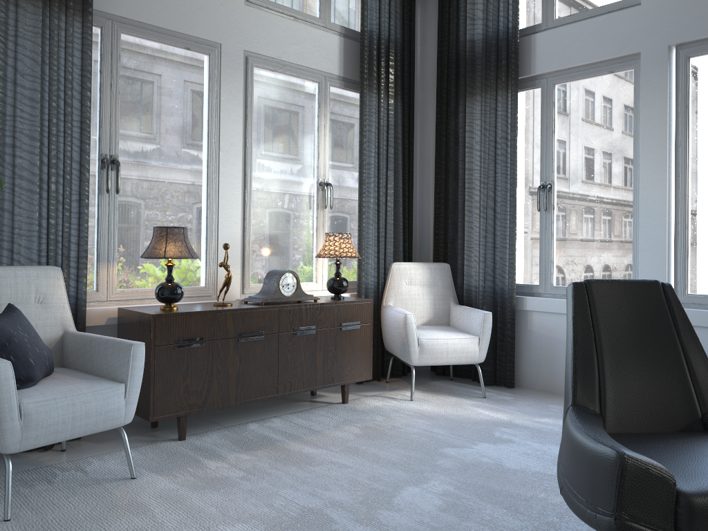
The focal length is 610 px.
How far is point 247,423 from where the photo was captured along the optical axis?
10.4ft

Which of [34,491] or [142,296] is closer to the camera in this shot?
[34,491]

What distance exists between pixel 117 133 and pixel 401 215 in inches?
78.9

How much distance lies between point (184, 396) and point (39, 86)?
1.54 m

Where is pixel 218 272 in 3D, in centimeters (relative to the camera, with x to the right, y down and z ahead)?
(-78, 18, 353)

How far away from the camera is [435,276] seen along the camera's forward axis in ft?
14.0

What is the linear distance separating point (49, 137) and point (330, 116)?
188 centimetres

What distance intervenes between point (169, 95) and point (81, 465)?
1.91m

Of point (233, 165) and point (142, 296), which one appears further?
point (233, 165)

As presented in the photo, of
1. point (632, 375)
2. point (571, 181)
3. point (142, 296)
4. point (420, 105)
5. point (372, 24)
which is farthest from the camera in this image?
point (420, 105)

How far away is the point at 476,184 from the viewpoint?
4257mm

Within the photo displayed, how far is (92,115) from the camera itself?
120 inches

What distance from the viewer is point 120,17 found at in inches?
124

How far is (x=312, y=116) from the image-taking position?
4.03m

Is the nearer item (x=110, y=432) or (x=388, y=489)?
(x=388, y=489)

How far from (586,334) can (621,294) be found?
215mm

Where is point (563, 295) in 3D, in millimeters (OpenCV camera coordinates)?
(1348, 351, 3937)

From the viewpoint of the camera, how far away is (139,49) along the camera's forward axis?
322 centimetres

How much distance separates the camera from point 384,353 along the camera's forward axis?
4.31 m

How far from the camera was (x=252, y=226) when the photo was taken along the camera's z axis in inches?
146

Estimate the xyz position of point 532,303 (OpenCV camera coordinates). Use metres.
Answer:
(1.17, 0.41, 4.02)

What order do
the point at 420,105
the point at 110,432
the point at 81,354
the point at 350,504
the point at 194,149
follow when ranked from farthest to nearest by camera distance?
the point at 420,105, the point at 194,149, the point at 110,432, the point at 81,354, the point at 350,504

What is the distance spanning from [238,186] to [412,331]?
135 cm
